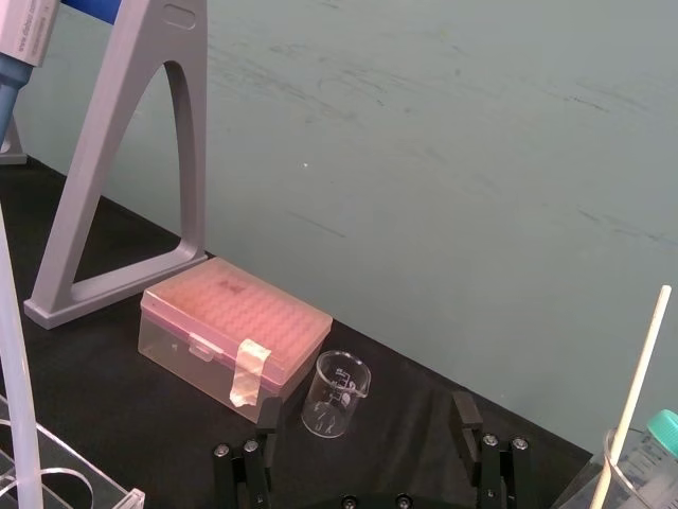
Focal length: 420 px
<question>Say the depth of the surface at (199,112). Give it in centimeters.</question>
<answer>33.1 cm.</answer>
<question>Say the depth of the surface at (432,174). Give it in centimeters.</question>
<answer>61.7 cm.</answer>
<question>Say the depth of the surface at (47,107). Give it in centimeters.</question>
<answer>85.0 cm.</answer>
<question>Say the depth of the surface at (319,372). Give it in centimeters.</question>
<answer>27.6 cm.</answer>
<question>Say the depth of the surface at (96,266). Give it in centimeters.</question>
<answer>37.8 cm.</answer>
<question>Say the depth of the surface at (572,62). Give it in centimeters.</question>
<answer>51.7 cm.</answer>
